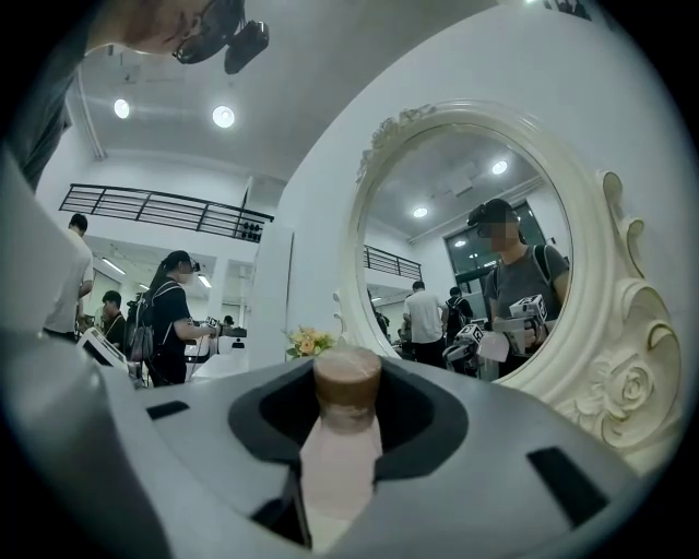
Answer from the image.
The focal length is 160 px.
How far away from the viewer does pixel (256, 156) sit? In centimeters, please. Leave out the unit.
309.9
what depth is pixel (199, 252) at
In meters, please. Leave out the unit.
2.476
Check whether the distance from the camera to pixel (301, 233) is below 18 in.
no
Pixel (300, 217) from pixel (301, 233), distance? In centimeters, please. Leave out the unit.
17.6
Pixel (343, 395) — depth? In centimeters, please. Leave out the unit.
8.0
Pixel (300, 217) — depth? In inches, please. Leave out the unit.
46.8
